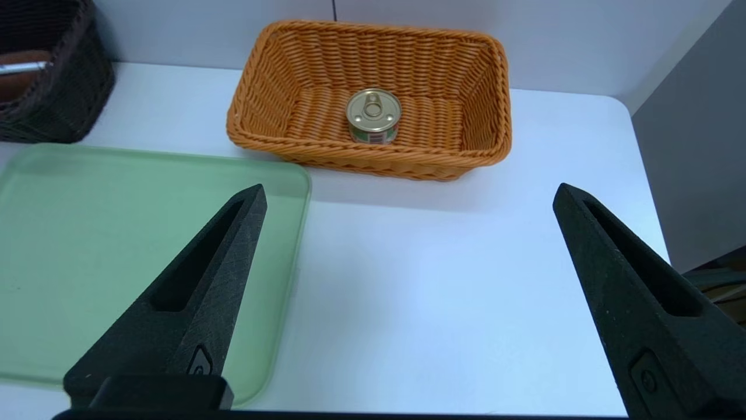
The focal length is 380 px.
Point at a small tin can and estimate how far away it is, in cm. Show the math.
Location: (374, 107)
Edge pixels: (346, 115), (400, 117)
Span in the image = √((400 − 346)² + (117 − 115)²) = 54 px
Real span ≈ 6.3 cm
Depth = focal length × real span ÷ span in the image = 380 × 6.3 ÷ 54 = 44.3 cm
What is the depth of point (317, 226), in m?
0.428
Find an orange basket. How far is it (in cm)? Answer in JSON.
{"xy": [317, 60], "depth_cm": 49.3}
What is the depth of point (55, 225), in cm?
42.8
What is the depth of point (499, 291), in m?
0.390
